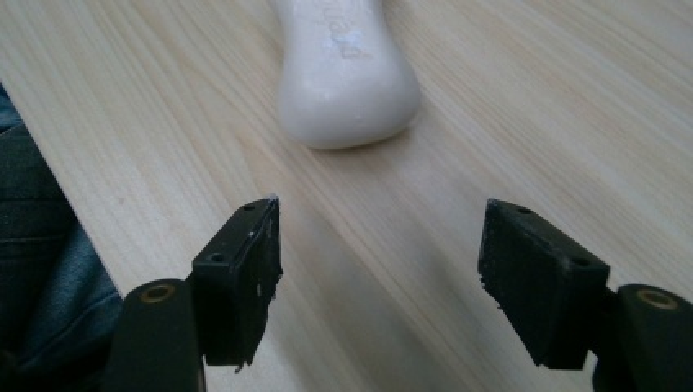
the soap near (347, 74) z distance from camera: 11.5 cm
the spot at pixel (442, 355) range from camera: 11.8 cm
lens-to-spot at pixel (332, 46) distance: 11.9 cm
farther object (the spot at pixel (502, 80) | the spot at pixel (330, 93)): the spot at pixel (502, 80)
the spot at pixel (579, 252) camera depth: 6.9 cm
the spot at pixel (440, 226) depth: 13.1 cm
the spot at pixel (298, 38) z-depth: 12.3 cm
